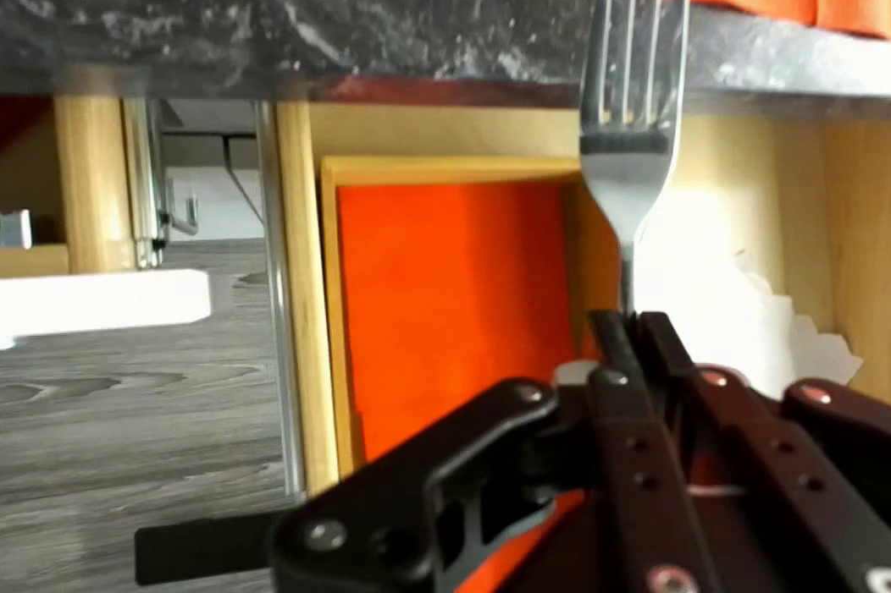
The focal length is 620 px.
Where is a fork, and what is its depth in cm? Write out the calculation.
Position in the image: (633, 107)
Edge pixels: (579, 142), (676, 150)
Span in the image = √((676 − 579)² + (150 − 142)²) = 97 px
Actual span ≈ 2.6 cm
Distance from the camera = focal length × actual span / span in the image = 620 × 2.6 / 97 = 16.6 cm
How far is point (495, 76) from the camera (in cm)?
21.2
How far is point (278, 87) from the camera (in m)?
0.20
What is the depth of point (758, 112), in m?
0.28
